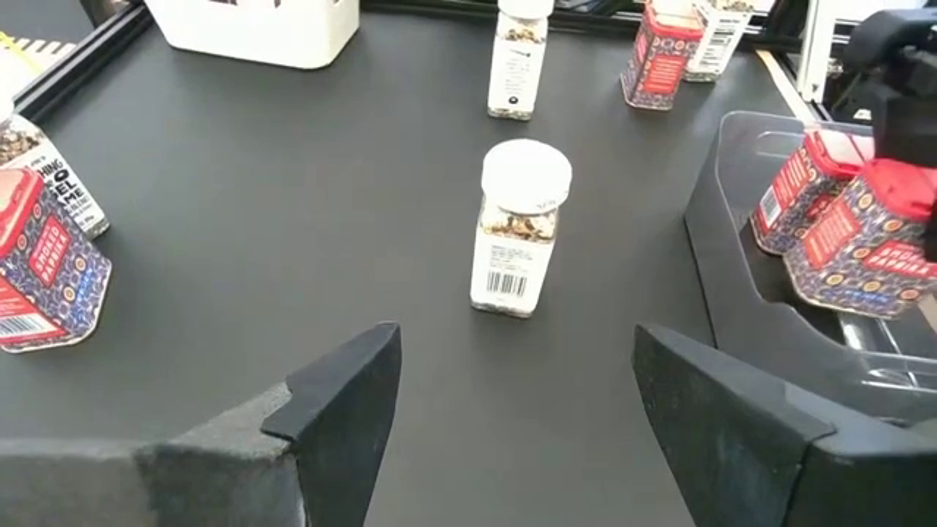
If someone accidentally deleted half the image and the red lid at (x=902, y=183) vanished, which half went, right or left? Right.
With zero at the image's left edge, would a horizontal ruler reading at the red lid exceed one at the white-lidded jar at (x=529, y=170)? Yes.
